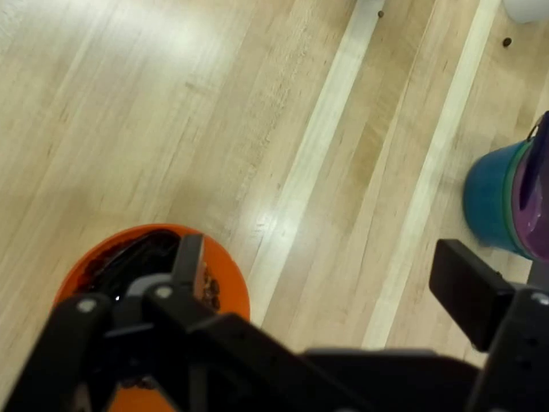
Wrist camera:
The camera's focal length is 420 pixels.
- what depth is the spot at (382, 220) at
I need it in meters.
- approximately 0.388 m
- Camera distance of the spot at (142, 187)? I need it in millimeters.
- approximately 281 mm
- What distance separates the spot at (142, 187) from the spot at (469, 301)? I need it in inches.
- approximately 8.4 in
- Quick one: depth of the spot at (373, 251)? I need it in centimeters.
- approximately 38.4 cm
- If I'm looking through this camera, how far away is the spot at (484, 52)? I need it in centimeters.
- approximately 45.0 cm
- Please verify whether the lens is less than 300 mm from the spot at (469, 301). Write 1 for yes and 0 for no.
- 1
